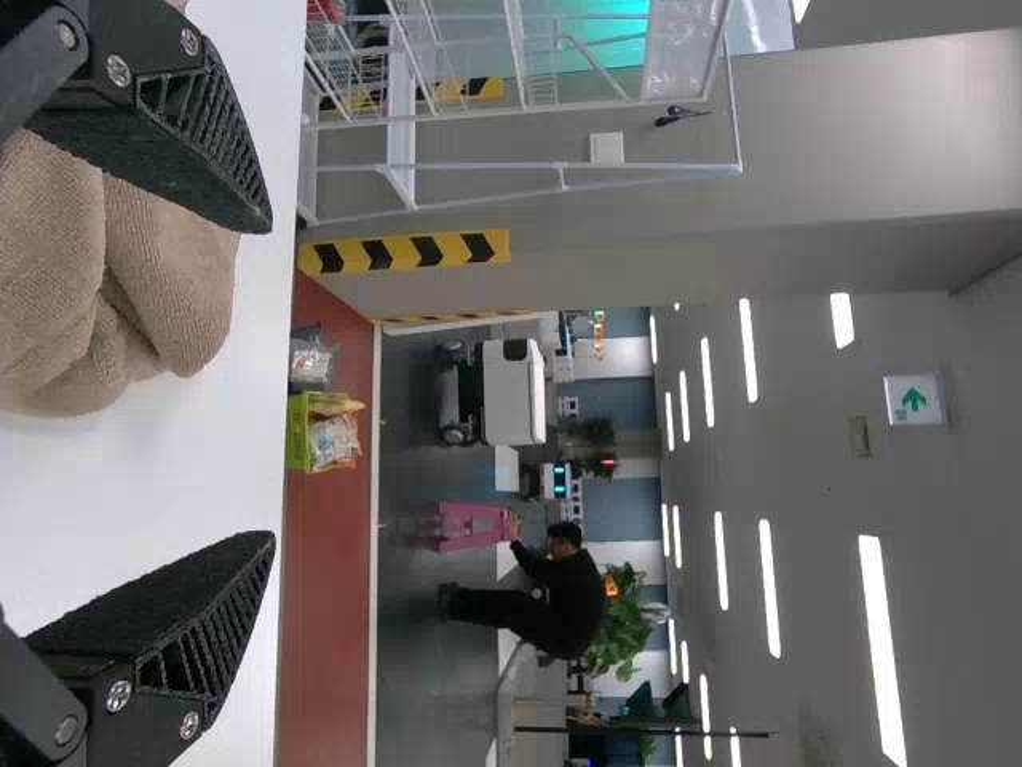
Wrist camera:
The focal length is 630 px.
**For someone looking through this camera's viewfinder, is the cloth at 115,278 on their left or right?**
Left.

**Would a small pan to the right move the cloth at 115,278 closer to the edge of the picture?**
Yes.

